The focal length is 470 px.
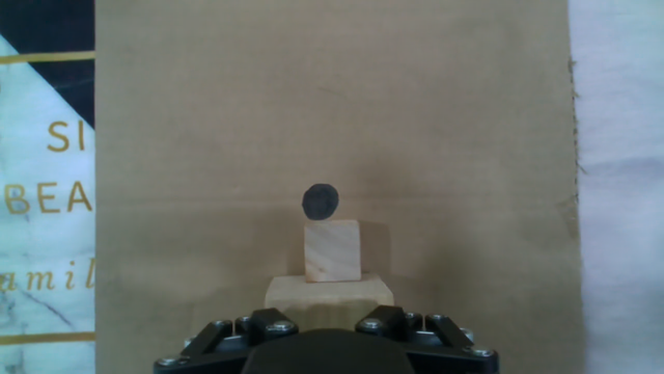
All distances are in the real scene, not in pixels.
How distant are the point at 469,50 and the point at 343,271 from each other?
165mm

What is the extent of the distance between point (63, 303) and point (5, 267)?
41mm

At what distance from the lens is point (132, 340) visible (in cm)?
27.6

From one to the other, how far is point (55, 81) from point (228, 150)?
0.367 feet

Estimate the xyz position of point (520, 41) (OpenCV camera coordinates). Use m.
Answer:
(0.113, -0.086, 0.287)

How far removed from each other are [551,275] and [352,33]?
0.189 metres

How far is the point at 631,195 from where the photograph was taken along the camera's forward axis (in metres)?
0.288

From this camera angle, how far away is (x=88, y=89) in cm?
28.2

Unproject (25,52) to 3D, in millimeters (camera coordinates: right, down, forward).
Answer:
(-186, -78, 282)

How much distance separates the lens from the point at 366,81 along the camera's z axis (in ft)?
0.931

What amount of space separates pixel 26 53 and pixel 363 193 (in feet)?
0.720

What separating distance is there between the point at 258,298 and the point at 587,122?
226 millimetres

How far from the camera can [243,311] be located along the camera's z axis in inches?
10.90

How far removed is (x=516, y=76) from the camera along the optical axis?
287 millimetres

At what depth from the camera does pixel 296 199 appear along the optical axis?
28.0cm

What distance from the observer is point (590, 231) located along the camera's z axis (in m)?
0.286

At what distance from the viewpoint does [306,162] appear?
281 mm

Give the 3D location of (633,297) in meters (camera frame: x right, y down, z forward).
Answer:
(0.181, 0.069, 0.285)
